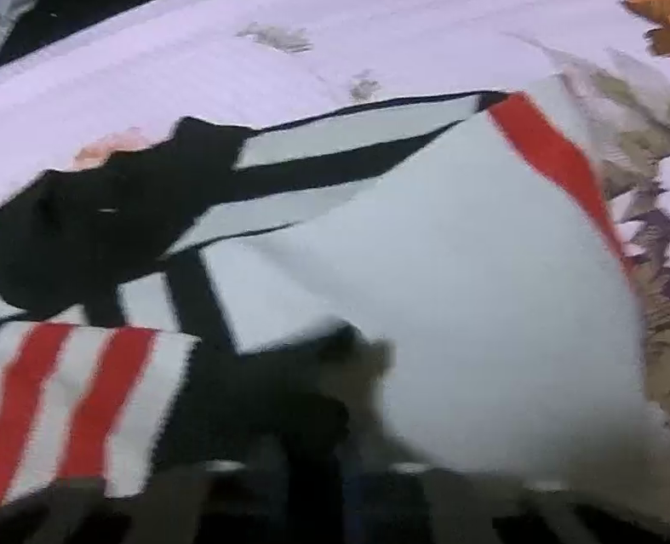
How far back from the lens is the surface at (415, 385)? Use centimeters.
17.6 cm

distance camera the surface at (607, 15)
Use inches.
11.9 in

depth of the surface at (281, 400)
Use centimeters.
15.4 cm

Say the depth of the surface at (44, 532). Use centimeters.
7.0 cm

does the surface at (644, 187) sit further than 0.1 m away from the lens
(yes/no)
yes

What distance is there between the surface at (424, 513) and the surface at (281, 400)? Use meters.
0.074 m

